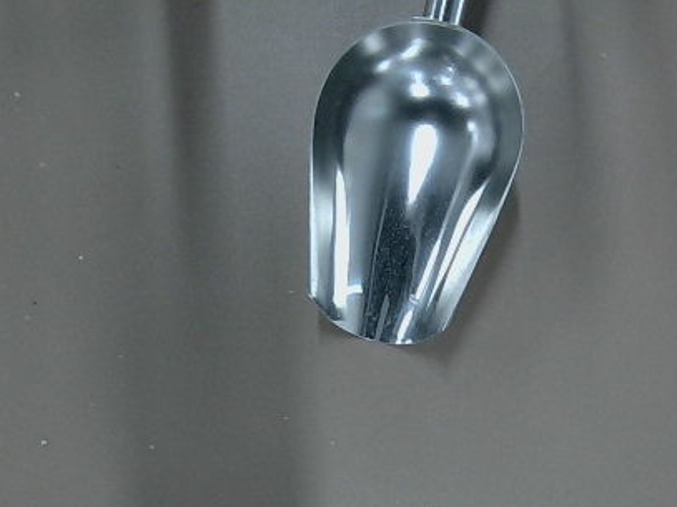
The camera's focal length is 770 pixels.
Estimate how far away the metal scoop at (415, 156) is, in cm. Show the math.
Real span ≈ 9.1 cm
Endpoints: (314, 149), (516, 164)
Span in the image = sqrt((516 - 314)^2 + (164 - 149)^2) = 203 px
Depth = focal length * real span / span in the image = 770 * 9.1 / 203 = 34.5 cm
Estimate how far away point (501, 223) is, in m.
0.379
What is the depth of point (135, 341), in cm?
38.2
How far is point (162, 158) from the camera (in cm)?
38.4
